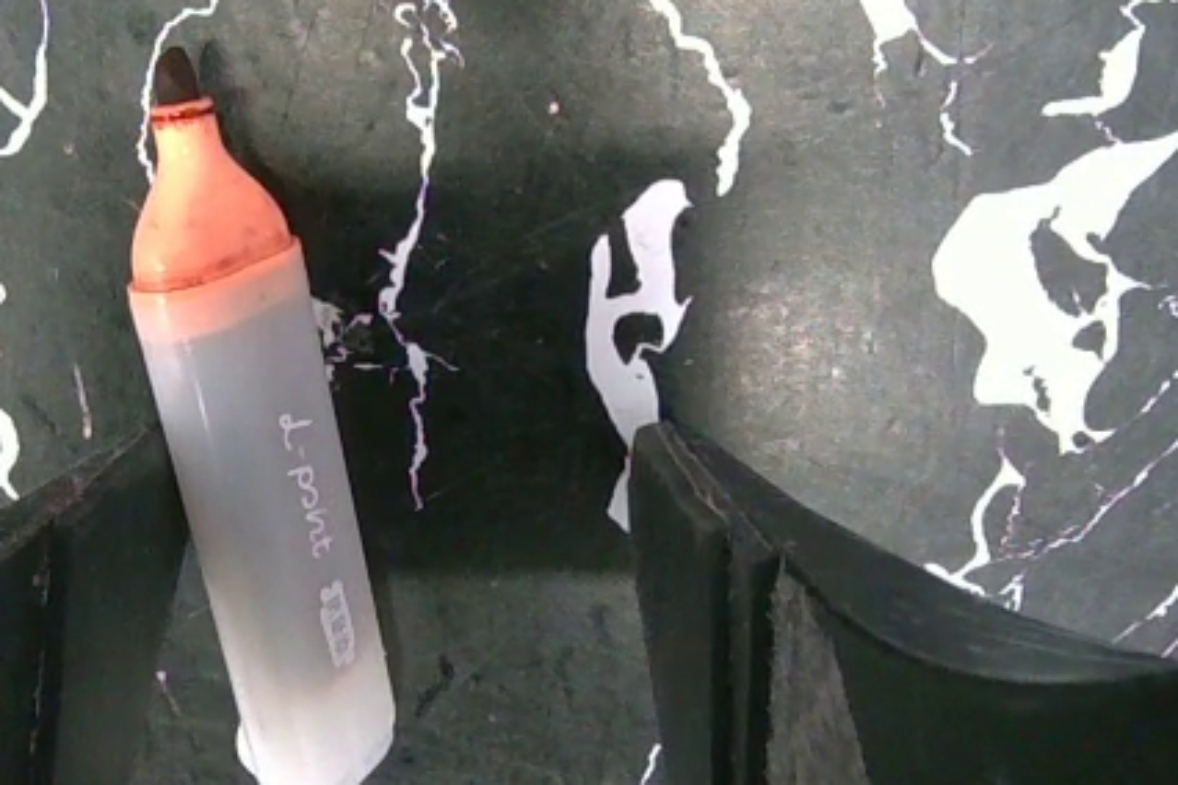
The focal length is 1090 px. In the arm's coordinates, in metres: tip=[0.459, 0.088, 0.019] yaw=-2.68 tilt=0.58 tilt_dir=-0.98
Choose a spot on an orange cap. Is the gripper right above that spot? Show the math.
Orange cap: pixel (208, 219)
Where the gripper would land: (410, 431)
Gap right in the picture ≈ -0.022 m
Gap up in the picture ≈ 0.033 m
Picture right, in the arm's axes = (cos(yaw), sin(yaw)) = (cos(-2.68), sin(-2.68)) = (-0.895, -0.445)
Picture up, in the arm's axes = (-sin(yaw), cos(yaw)) = (0.445, -0.895)
Move = gap right × picture right + gap up × picture up = -0.022 × (-0.895, -0.445) + 0.033 × (0.445, -0.895) = (0.034, -0.020) m
Target = tip + move = (0.459, 0.088) + (0.034, -0.020) = (0.493, 0.068) m
Length of the move = √(0.034² + (-0.020)²) = 0.039 m
Lined up (within 0.02 m)? 0.039 ≥ 0.02, so no
